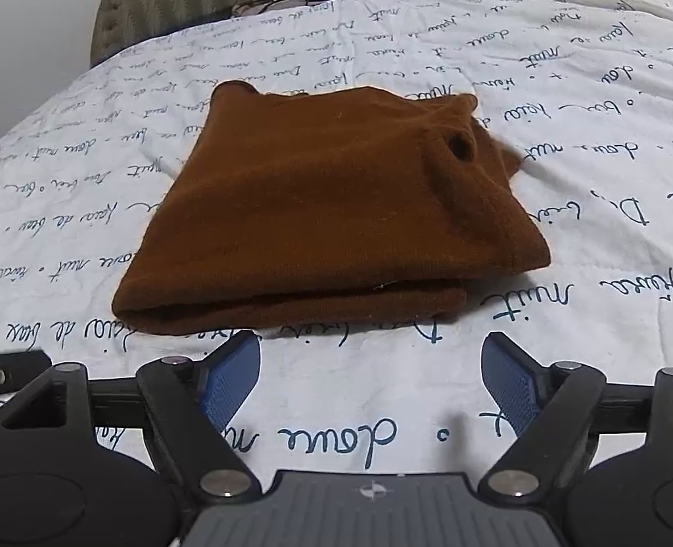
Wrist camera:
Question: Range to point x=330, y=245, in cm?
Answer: Around 24.0 centimetres

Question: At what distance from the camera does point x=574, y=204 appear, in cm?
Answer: Around 26.6 centimetres

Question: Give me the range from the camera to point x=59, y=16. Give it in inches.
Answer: Around 41.3 inches

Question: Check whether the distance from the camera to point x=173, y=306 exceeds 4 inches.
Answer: Yes

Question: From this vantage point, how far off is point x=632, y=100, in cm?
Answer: Around 33.0 centimetres

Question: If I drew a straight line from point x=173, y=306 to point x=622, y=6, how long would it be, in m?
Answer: Around 0.635 metres

